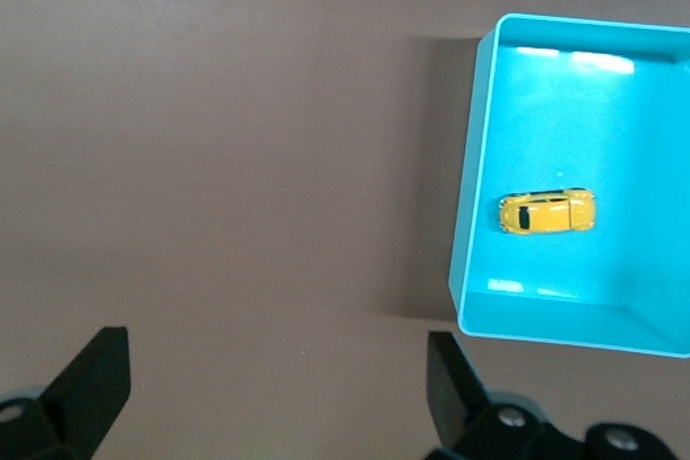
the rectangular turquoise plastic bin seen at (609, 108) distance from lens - 58 centimeters.
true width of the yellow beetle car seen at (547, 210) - 4 centimeters.
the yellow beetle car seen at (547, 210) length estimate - 10 centimeters.
